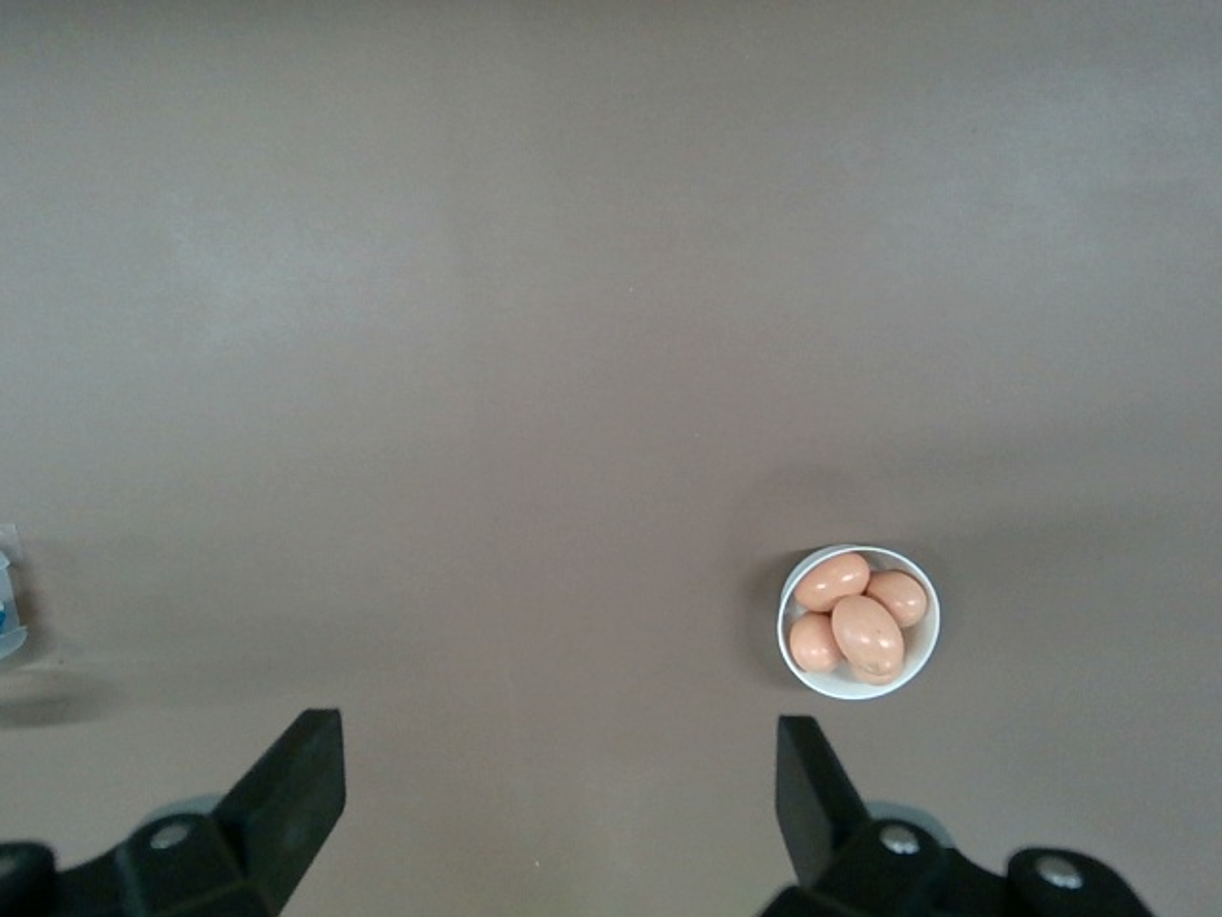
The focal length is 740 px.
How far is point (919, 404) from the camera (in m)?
0.550
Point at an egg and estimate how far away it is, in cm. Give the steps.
Pixel: (842, 574)
Edge pixels: (798, 600), (867, 564)
Span in pixels = √((867 − 798)² + (600 − 564)²) = 78 px
True span ≈ 5.6 cm
Depth = focal length × true span / span in pixels = 740 × 5.6 / 78 = 53.1 cm
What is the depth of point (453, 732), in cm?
60.2
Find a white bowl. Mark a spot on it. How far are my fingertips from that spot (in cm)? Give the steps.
Where the fingertips would meet: at (567, 730), depth ≈ 16.4 cm
White bowl: at (837, 682), depth ≈ 54.8 cm
Forward = object depth − fingertip depth = 54.8 − 16.4 = 38.4 cm
Right of the fingertips ≈ 17.5 cm
Down from the fingertips ≈ 10.5 cm
Straight-line distance = √(forward² + right² + down²) = √(38.4² + 17.5² + 10.5²) = 43.5 cm
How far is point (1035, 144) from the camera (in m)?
0.516
